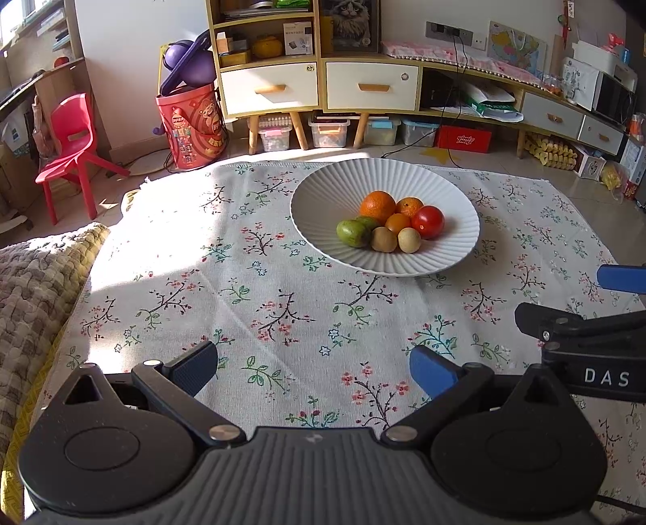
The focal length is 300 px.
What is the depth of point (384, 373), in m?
0.231
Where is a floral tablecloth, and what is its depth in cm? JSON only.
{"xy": [242, 291], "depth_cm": 29.0}
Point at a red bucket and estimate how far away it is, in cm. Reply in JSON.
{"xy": [191, 125], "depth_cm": 103.8}
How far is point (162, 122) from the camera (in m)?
1.040
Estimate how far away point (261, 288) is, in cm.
29.0
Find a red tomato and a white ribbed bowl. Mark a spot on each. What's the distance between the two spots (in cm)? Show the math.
Red tomato: pixel (427, 221), depth ≈ 29.1 cm
White ribbed bowl: pixel (323, 189), depth ≈ 35.4 cm
Offset in the image plane ≈ 11.6 cm
Depth offset = 35.4 - 29.1 = 6.3 cm
Total distance = √(offset in the image plane² + depth offset²) = √(11.6² + 6.3²) = 13.2 cm
